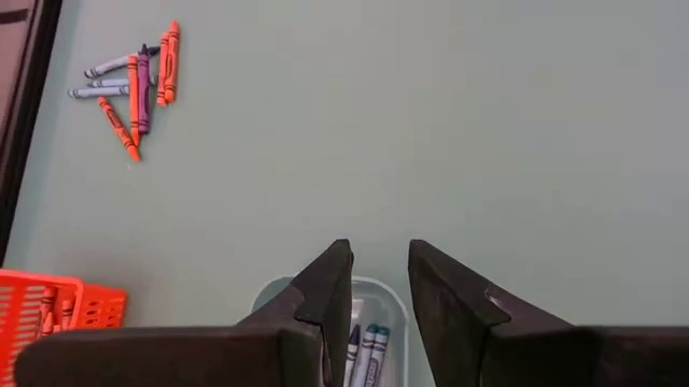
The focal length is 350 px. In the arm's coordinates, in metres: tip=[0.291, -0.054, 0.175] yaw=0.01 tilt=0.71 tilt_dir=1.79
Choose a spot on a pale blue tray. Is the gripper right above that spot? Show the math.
Pale blue tray: pixel (378, 318)
Spot straight below the gripper: (400, 293)
Offset right in the picture ≈ -0.017 m
Offset up in the picture ≈ -0.018 m
Picture right, in the arm's axes = (cos(yaw), sin(yaw)) = (cos(0.01), sin(0.01)) = (1.000, 0.010)
Picture up, in the arm's axes = (-sin(yaw), cos(yaw)) = (-0.010, 1.000)
Move = offset right × picture right + offset up × picture up = -0.017 × (1.000, 0.010) + (-0.018) × (-0.010, 1.000) = (-0.017, -0.018) m
New position = tip + move = (0.291, -0.054) + (-0.017, -0.018) = (0.274, -0.072) m
Distance to move = √((-0.017)² + (-0.018)²) = 0.025 m
Lined up (within 0.02 m)? 0.025 ≥ 0.02, so no
